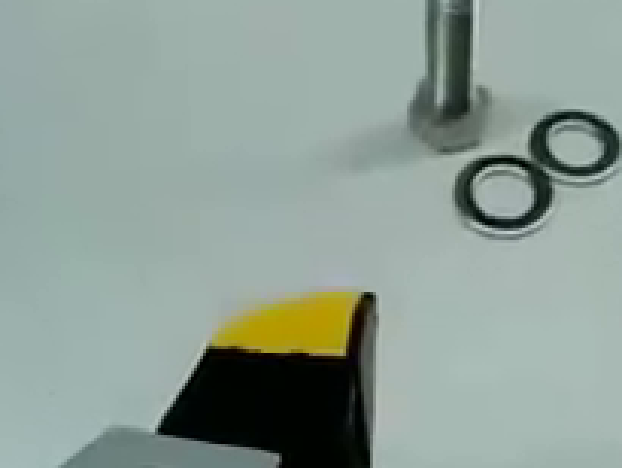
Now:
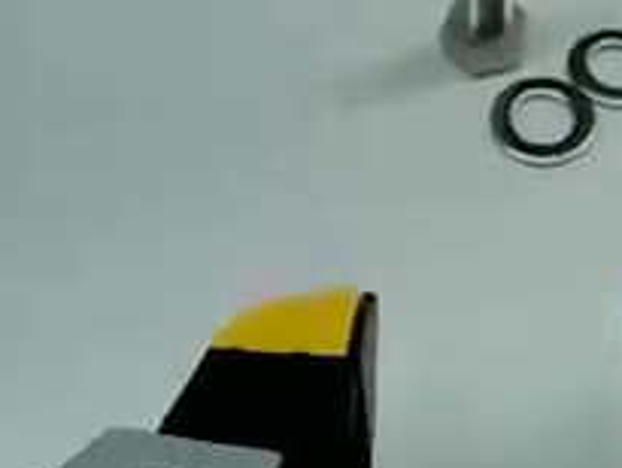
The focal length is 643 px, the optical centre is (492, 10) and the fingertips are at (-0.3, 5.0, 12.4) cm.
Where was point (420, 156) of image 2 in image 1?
[386, 225]
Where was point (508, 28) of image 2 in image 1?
[473, 108]
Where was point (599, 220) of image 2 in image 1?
[558, 290]
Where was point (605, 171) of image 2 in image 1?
[564, 244]
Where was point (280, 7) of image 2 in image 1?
[254, 76]
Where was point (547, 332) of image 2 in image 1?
[512, 391]
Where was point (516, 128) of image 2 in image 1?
[478, 202]
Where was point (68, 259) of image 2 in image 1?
[41, 297]
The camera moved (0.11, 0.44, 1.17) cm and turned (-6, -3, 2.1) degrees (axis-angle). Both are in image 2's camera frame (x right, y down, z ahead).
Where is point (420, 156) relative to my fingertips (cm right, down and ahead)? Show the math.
Match in image 1: (386, 225)
Lens distortion: small
Without the rotation = (386, 225) rotated by (6, 3, -2.1) degrees = (429, 154)
Shift in x = 429 - 420 = 9 px, too small to triangulate
Depth by eye ≈ 20.8 cm
Right of the camera = (x - centre x) × depth / focal length = (420 - 492) × 20.8 / 643 = -2.3 cm
Down from the camera = (y - centre y) × depth / focal length = (156 - 10) × 20.8 / 643 = 4.7 cm
From the fingertips = (right, down, depth) - fingertips = (-2.3, 4.7, 20.8) - (-0.3, 5.0, 12.4) = (-2.0, -0.3, 8.4) cm
Between the fingers? no
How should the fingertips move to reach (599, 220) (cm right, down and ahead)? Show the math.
Match in image 1: (558, 290)
Lens distortion: too large to triangulate
Depth by eye ≈ 19.0 cm
Right of the camera ≈ 3.3 cm
Down from the camera ≈ 6.5 cm
From the fingertips = (right, down, depth) - fingertips = (3.3, 6.5, 19.0) - (-0.3, 5.0, 12.4) = (3.6, 1.5, 6.6) cm
Between the fingers? no
